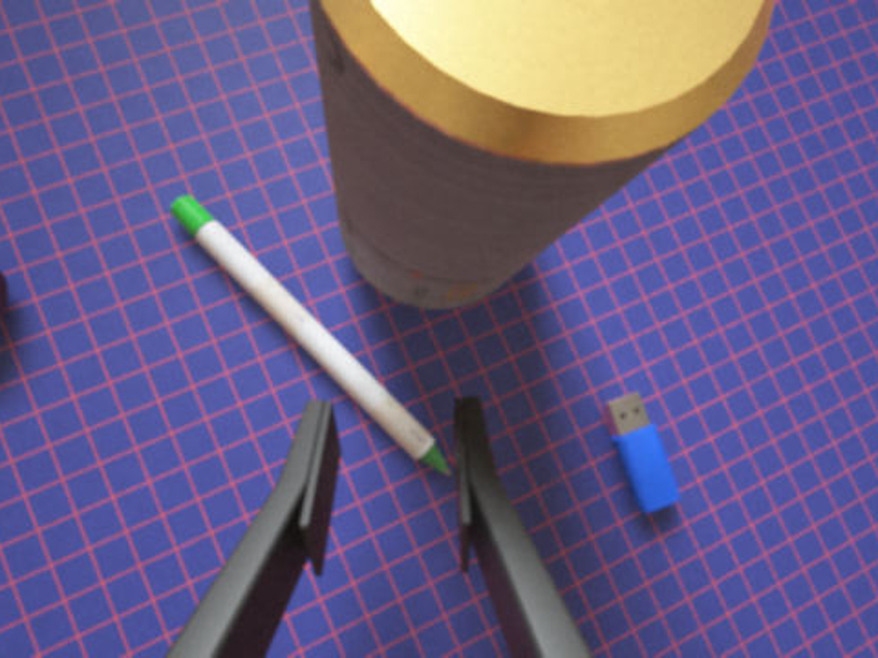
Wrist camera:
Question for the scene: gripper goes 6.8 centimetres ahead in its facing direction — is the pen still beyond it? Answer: Nope.
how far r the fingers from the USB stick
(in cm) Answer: 9.1
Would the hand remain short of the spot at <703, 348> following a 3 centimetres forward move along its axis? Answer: Yep.
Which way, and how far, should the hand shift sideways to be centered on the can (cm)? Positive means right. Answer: +1.8
